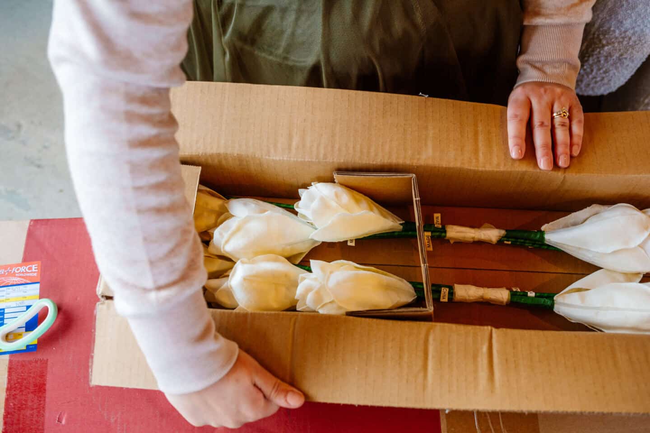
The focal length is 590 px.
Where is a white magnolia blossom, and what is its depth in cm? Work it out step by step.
Position in the image: (350, 289)
Opposite edges: (298, 287), (414, 290)
Size in the image = sqrt((414 - 298)^2 + (290 - 287)^2) = 116 px
Physical size: about 16.5 cm
Distance = focal length * physical size / size in the image = 590 * 16.5 / 116 = 83.9 cm
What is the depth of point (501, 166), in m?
0.877
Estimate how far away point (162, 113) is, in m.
0.574
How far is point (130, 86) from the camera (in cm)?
54.8
